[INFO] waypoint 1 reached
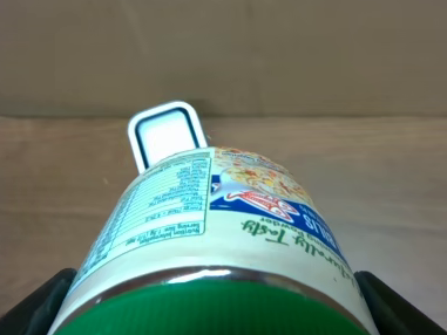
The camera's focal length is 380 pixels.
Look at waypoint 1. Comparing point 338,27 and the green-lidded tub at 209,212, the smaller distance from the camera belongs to the green-lidded tub at 209,212.
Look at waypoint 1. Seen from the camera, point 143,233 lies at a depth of 3 inches.
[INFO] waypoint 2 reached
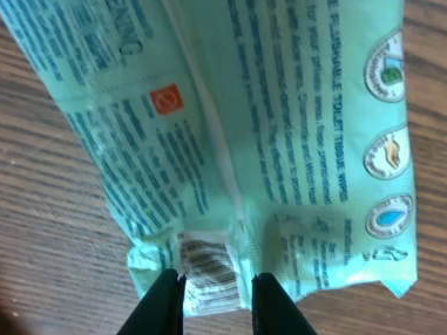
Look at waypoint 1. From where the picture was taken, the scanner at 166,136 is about 19 inches away.
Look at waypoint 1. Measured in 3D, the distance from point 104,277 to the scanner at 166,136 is 16 inches.
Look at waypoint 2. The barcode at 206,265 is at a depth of 4 inches.
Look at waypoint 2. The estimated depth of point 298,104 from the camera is 3 inches.
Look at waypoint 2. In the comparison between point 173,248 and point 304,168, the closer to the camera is point 304,168.
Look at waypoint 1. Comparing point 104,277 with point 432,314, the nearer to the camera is point 104,277.
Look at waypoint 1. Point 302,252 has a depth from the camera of 3 inches.
